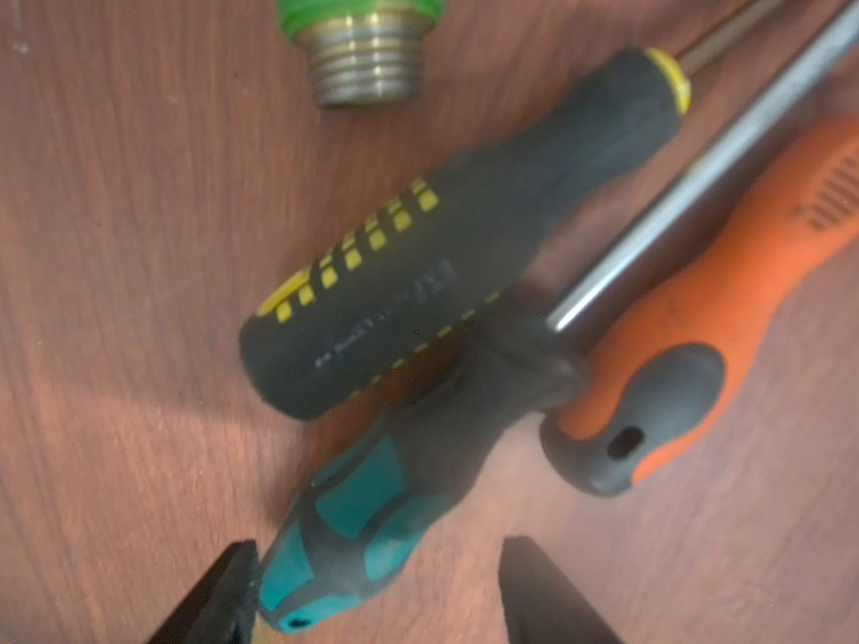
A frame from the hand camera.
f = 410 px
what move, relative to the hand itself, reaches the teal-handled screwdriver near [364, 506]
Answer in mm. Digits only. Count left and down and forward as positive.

[5, -8, 4]

